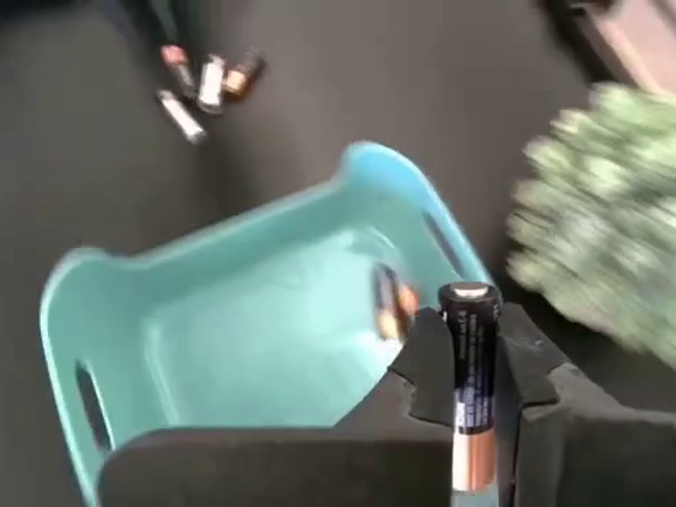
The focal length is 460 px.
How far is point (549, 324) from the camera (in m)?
0.33
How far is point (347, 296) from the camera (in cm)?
32.5
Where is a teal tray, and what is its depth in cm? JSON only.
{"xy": [210, 331], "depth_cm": 30.2}
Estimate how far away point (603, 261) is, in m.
0.25
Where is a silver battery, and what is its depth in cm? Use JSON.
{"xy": [192, 131], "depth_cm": 35.7}
